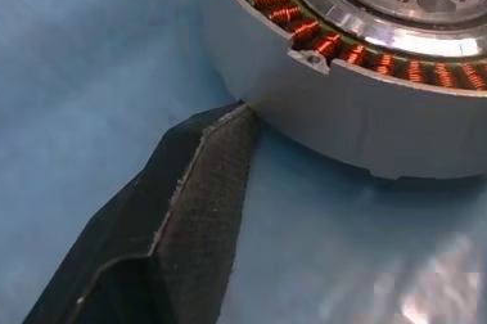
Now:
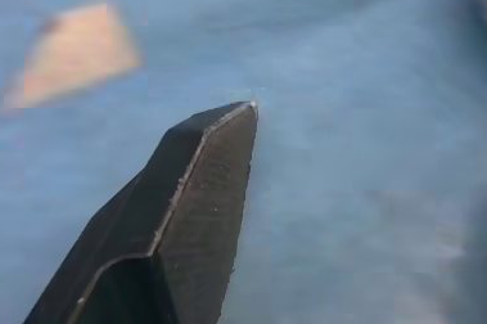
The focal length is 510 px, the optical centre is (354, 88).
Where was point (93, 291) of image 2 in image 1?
on the gripper
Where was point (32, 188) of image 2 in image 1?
out of view
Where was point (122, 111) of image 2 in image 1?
out of view
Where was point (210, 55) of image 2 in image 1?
out of view
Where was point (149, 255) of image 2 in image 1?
on the gripper
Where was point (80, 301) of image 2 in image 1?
on the gripper
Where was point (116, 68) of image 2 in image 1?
out of view
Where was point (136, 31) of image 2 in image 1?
out of view
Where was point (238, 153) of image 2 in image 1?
on the gripper
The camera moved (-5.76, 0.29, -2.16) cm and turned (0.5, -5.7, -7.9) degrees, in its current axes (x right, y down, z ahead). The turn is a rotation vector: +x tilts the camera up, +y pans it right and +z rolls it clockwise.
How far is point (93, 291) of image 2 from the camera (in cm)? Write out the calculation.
Same point in image 1: it moves with the camera, so can't triangulate
Depth by eye ≈ 5.5 cm
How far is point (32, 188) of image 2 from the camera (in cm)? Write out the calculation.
Same point in image 1: out of view, so can't triangulate
Depth by eye ≈ 9.4 cm
